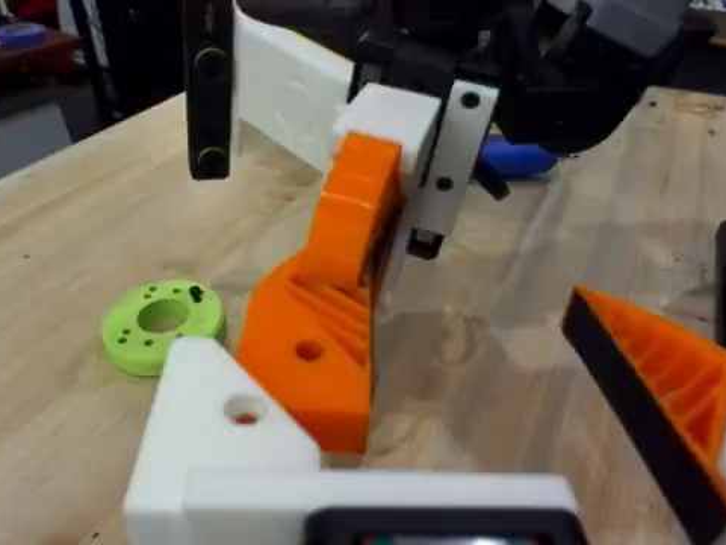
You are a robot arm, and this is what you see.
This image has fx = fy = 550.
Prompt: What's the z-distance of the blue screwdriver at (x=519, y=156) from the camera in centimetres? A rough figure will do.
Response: About 60 cm.

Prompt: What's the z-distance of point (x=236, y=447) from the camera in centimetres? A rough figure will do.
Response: About 10 cm.

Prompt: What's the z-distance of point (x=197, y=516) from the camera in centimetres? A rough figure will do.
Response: About 9 cm.

